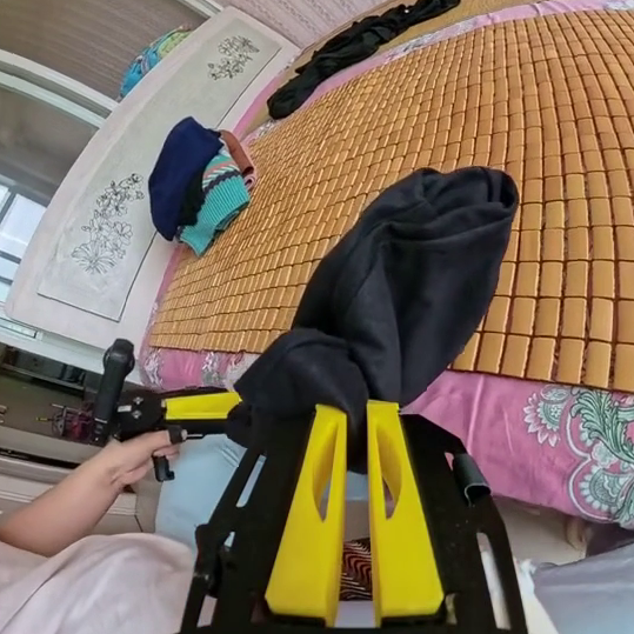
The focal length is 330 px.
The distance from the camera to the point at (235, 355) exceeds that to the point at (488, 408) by 32.6 cm.
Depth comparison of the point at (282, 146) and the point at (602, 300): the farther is the point at (282, 146).
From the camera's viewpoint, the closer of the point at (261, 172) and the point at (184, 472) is the point at (184, 472).
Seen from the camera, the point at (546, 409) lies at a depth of 21.6 cm.
